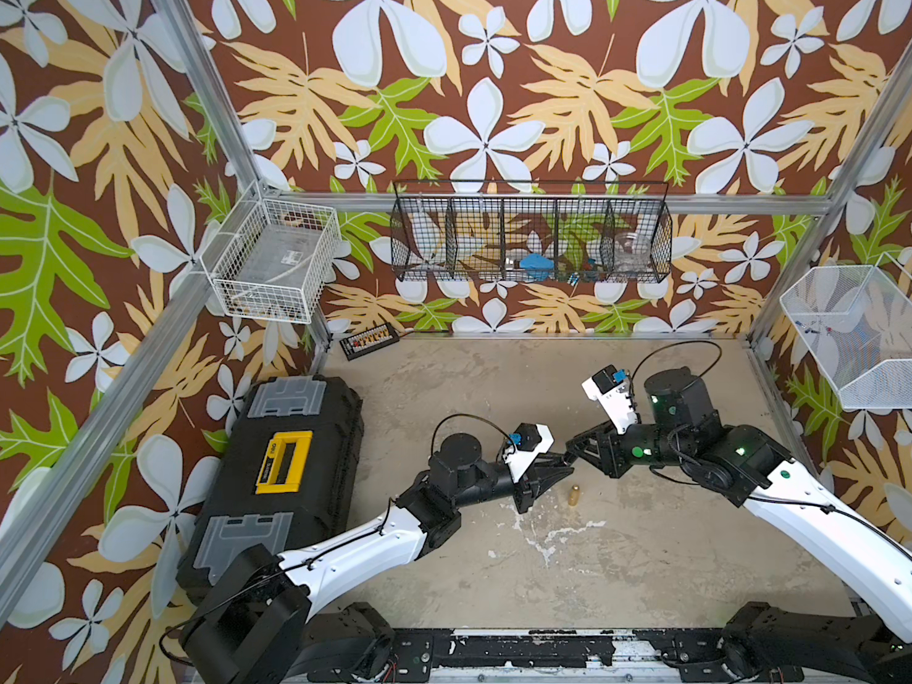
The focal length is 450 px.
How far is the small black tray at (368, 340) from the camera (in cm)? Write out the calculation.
Real span ≈ 14.2 cm
Opposite edges: (342, 350), (395, 330)
Span in the image = √((395 − 342)² + (350 − 330)²) = 57 px
Depth = focal length × real span / span in the image = 450 × 14.2 / 57 = 112.1 cm
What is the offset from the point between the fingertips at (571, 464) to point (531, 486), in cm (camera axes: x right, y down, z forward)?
-6.7, 2.0, -6.6
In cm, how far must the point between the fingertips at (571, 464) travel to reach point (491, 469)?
13.6
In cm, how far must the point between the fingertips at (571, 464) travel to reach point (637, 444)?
15.1
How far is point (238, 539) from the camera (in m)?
0.705
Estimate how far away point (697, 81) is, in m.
0.787
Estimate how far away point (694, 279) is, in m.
1.134
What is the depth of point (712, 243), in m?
1.049
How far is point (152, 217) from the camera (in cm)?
67.8
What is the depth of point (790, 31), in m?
0.735
